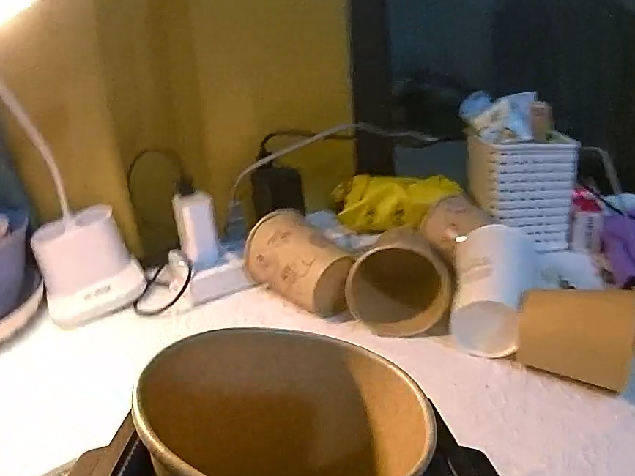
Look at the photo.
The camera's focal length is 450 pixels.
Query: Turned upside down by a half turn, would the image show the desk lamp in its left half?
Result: no
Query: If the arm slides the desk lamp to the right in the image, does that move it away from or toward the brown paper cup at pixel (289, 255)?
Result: toward
